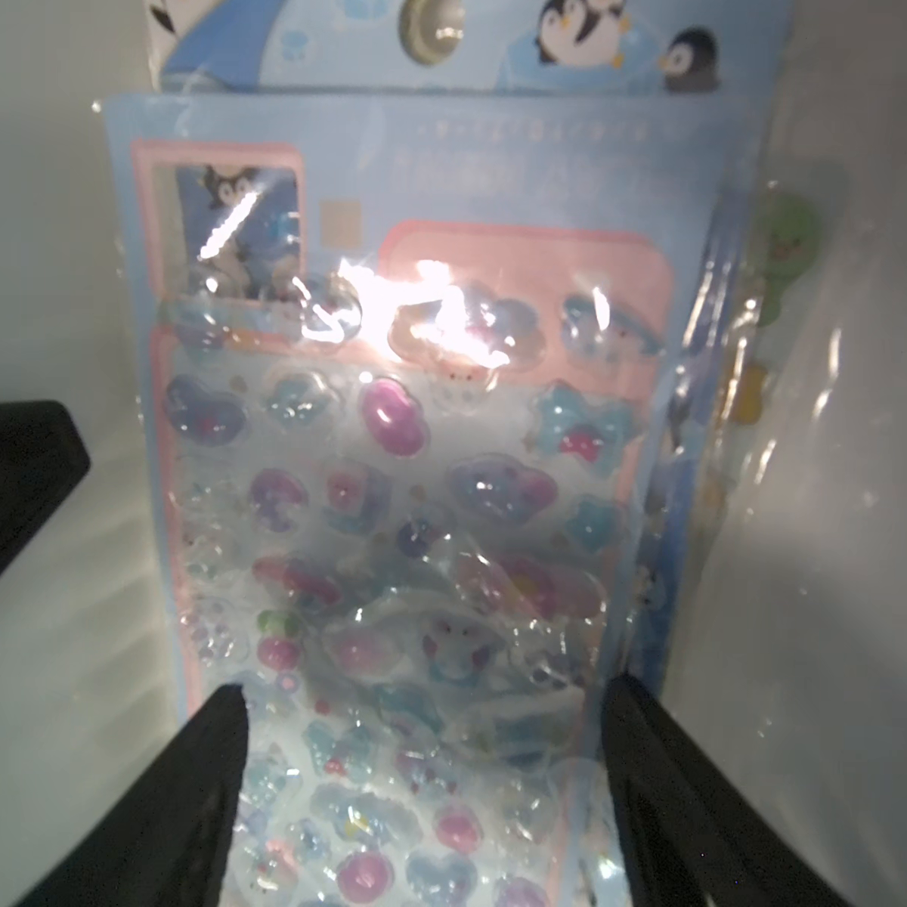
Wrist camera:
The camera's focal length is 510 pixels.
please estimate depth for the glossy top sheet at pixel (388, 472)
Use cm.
~9.9 cm
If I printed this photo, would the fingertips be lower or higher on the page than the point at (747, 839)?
higher
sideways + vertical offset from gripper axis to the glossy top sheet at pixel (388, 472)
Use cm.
left by 0.9 cm, then up by 3.7 cm
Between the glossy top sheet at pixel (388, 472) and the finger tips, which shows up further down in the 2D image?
the finger tips
